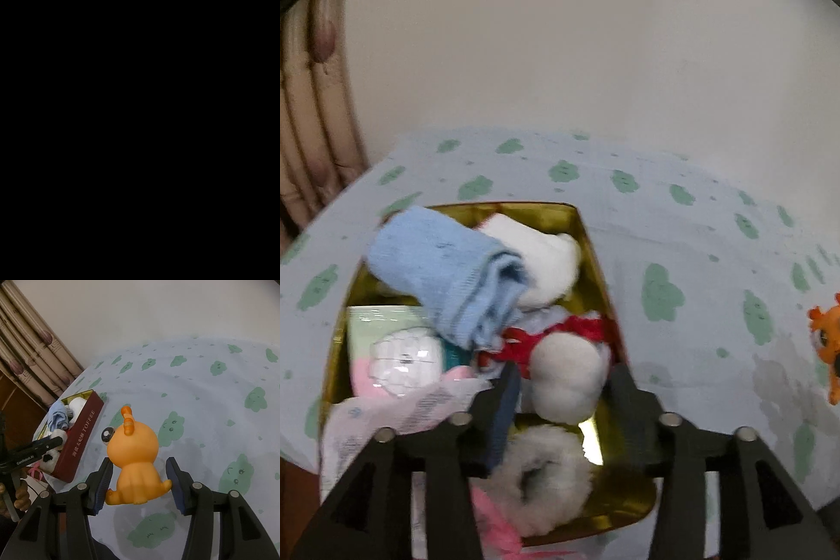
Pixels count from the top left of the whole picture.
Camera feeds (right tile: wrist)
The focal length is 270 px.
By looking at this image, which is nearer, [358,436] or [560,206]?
[358,436]

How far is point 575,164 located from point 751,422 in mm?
407

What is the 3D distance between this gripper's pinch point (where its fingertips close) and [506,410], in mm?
46

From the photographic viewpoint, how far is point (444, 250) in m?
0.141

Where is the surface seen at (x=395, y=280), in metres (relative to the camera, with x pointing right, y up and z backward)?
(-0.099, 0.001, -0.138)

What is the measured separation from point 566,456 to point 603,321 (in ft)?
0.280

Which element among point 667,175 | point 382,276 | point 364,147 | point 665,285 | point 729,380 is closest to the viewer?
point 382,276

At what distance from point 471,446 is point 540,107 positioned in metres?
0.546

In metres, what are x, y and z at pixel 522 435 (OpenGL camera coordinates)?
(-0.017, -0.071, -0.105)

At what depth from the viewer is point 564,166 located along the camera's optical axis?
1.252ft

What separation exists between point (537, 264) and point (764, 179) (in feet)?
1.914

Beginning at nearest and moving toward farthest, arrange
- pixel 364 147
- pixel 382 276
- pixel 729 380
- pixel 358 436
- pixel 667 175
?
pixel 358 436 → pixel 382 276 → pixel 729 380 → pixel 667 175 → pixel 364 147

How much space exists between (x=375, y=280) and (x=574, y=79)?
464 mm

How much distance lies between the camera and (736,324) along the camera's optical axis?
216mm

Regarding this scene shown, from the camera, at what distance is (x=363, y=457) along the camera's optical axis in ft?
0.160

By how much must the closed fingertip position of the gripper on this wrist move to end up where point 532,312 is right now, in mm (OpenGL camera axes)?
(-21, 20, -54)

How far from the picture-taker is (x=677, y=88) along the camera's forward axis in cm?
35.9

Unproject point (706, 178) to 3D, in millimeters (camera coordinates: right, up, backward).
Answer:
(281, 201, -429)

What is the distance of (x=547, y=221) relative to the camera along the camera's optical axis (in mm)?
230

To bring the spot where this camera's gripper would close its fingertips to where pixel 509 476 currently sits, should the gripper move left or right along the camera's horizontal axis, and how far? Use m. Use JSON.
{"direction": "left", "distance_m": 0.023}

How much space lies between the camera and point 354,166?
52.3 cm

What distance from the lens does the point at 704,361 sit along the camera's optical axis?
0.188 m

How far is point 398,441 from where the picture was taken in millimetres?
61

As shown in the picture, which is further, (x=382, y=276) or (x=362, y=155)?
(x=362, y=155)

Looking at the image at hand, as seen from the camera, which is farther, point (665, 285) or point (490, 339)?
point (665, 285)

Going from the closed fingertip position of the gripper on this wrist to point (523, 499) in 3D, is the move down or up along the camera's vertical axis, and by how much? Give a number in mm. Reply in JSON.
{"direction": "down", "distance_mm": 47}

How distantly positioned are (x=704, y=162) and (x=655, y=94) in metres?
0.177
